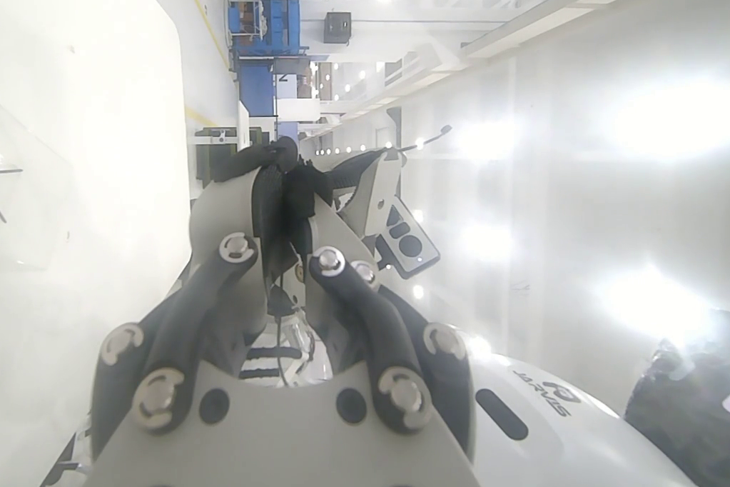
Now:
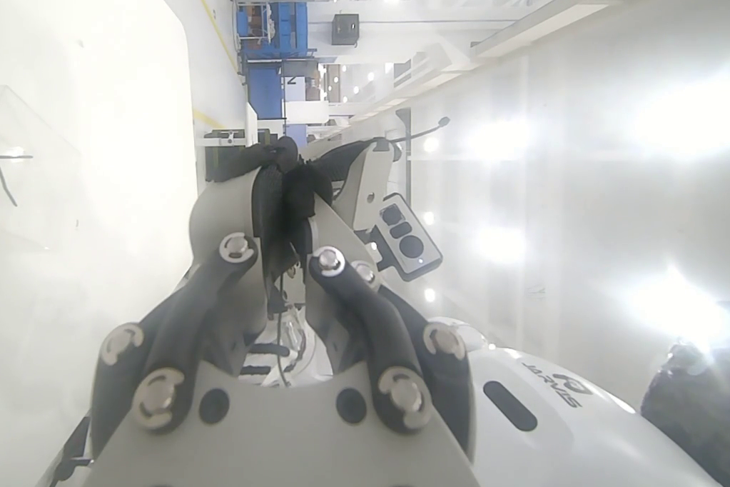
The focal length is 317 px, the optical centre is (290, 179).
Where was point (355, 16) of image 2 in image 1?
[347, 14]
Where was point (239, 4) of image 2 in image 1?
[231, 0]
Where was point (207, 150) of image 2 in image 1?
[198, 148]
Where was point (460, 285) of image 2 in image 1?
[448, 282]
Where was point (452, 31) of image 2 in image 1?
[443, 31]
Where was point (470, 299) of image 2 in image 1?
[458, 296]
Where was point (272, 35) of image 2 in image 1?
[264, 32]
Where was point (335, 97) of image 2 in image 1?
[327, 95]
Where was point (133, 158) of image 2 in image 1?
[125, 165]
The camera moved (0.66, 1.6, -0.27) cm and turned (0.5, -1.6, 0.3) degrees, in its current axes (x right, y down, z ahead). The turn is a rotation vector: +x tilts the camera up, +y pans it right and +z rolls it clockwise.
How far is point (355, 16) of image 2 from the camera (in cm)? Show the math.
Match in image 1: (347, 14)
Lens distortion: small
With the camera's turn undone = (347, 14) rotated by (-0.5, 1.6, -0.3) degrees = (355, 16)
Disparity in x = 355 - 355 = 0 px, too small to triangulate
Estimated depth ≈ 448.6 cm
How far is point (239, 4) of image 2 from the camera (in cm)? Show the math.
Match in image 1: (231, 0)
Lens distortion: small
With the camera's turn undone = (231, 0) rotated by (-0.5, 1.6, -0.3) degrees = (239, 5)
Disparity in y = 5 - 4 = 1 px, too small to triangulate
Estimated depth ≈ 455.8 cm
